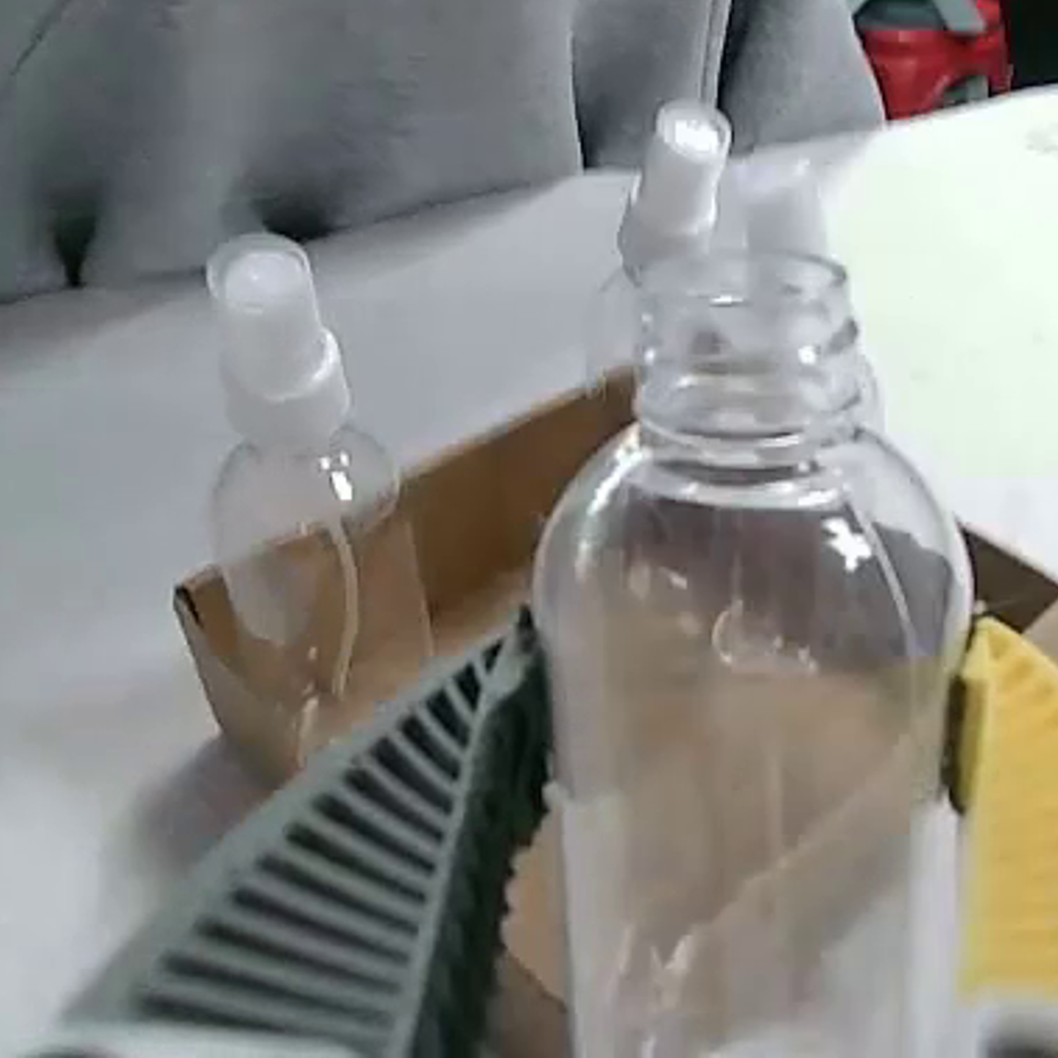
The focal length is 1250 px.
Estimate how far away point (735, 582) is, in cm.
12.0
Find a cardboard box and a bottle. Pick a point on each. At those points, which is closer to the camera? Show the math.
Cardboard box: at (467, 526), depth ≈ 34.4 cm
Bottle: at (305, 498), depth ≈ 25.8 cm
Depths: 25.8 < 34.4
Closer: bottle
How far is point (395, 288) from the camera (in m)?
0.511
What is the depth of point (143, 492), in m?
0.404
